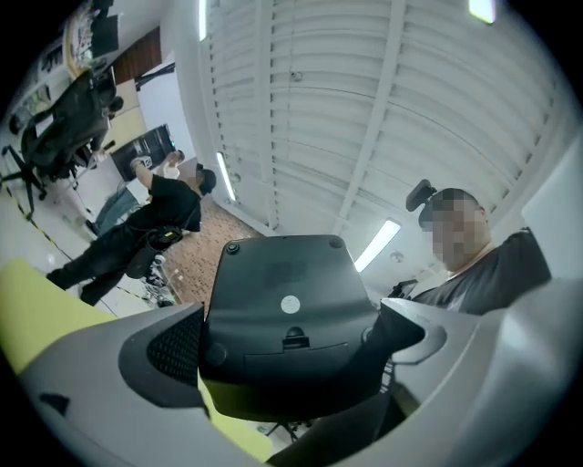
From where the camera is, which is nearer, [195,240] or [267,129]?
[267,129]

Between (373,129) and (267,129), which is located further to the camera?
(267,129)

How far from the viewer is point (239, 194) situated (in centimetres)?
355.2

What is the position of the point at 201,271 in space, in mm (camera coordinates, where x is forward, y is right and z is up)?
(2590, -1945, -785)

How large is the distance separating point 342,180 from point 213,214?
351.4 cm

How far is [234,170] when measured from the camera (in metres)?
2.946

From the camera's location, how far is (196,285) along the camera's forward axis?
93.94 inches

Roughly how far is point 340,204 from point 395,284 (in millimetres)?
1995

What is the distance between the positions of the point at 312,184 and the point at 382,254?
1.652 meters

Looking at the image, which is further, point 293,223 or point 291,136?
point 293,223

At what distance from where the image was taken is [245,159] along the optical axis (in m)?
2.511

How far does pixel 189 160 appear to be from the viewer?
568.3cm

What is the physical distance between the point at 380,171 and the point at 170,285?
4192 millimetres

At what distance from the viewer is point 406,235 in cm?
162.3

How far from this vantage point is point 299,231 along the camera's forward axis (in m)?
3.091

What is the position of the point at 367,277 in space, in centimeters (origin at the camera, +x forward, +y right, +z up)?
(269.6, 160.8, -93.0)

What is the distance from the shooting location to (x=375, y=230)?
1895mm
